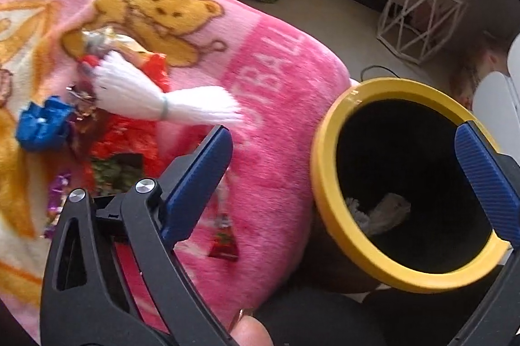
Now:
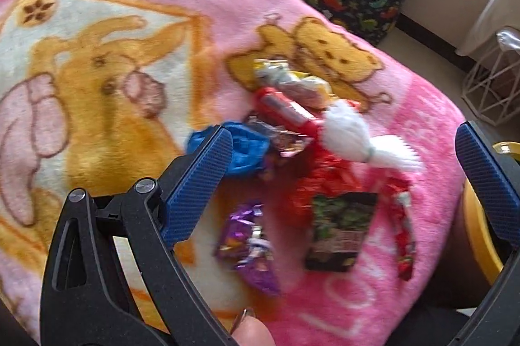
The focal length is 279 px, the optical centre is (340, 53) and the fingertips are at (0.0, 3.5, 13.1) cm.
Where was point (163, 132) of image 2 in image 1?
[10, 119]
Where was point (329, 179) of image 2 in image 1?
[115, 142]
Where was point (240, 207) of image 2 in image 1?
[56, 178]
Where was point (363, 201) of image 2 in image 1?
[134, 164]
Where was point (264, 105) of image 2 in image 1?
[82, 74]
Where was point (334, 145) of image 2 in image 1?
[107, 103]
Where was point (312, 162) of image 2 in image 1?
[108, 125]
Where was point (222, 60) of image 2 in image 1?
[58, 39]
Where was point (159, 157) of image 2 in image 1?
[7, 142]
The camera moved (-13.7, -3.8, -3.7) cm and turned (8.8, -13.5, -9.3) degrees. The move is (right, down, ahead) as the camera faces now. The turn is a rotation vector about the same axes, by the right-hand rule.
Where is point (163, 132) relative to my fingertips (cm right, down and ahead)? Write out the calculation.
Same point in image 1: (10, 119)
Lens distortion: too large to triangulate
Depth ≈ 21.5 cm
Right of the camera ≈ -16.5 cm
Down from the camera ≈ 7.4 cm
Offset = (right, down, depth) - fingertips = (-16.5, 7.4, 21.5) - (0.0, 3.5, 13.1) = (-16.5, 3.9, 8.4) cm
Between the fingers? no
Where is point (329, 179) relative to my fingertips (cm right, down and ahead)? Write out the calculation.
Same point in image 1: (115, 142)
Lens distortion: too large to triangulate
Depth ≈ 21.8 cm
Right of the camera ≈ -0.9 cm
Down from the camera ≈ 10.6 cm
Offset = (right, down, depth) - fingertips = (-0.9, 10.6, 21.8) - (0.0, 3.5, 13.1) = (-0.9, 7.1, 8.7) cm
Between the fingers? no
